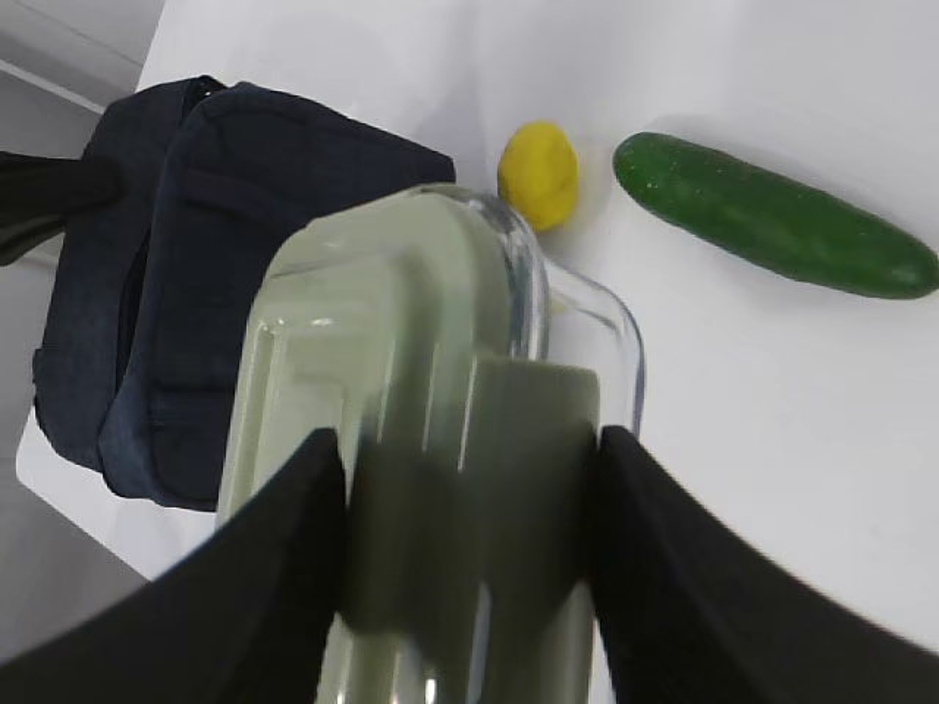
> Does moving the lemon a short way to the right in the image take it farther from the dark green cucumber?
No.
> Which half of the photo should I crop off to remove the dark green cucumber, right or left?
Right.
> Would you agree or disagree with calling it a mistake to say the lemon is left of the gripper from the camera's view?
Agree.
